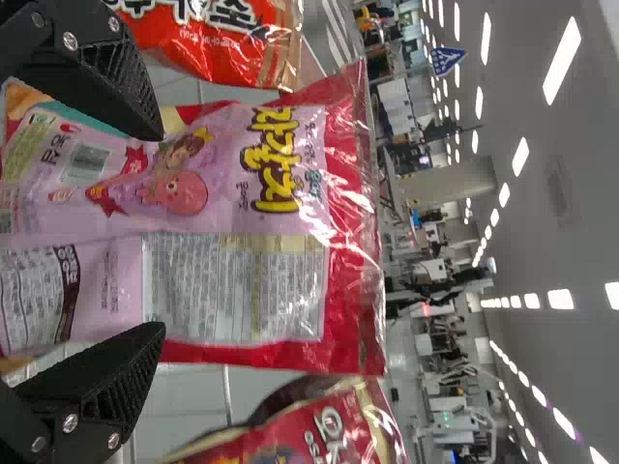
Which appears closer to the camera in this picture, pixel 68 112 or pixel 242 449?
pixel 242 449

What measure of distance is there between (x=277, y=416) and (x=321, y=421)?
0.081ft

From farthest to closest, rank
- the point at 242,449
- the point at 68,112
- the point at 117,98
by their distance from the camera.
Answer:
1. the point at 68,112
2. the point at 242,449
3. the point at 117,98

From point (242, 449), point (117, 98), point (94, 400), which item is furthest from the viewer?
point (242, 449)

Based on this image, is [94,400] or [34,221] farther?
[34,221]

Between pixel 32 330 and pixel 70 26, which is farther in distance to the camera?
pixel 32 330

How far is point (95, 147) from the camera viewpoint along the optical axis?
8.36 inches

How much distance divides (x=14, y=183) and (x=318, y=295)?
0.167 meters

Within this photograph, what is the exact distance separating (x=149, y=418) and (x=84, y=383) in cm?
20.0

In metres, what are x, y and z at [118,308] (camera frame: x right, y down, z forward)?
(-0.102, 0.042, 0.198)

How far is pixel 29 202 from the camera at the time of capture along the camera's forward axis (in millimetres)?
189

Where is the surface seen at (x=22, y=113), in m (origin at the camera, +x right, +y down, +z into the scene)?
(-0.167, -0.067, 0.216)

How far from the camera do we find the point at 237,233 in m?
0.196

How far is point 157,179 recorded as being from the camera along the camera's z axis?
19.3 cm

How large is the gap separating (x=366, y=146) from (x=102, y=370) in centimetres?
16.3

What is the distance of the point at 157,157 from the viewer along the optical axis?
216 millimetres

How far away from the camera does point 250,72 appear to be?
0.233m

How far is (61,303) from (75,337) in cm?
2.1

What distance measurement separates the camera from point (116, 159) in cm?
21.2

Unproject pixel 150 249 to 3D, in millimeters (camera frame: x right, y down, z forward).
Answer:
(-87, 11, 203)

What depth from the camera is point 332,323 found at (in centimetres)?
19.9

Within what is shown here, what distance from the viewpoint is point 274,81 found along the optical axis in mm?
238

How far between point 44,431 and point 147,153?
0.573 feet
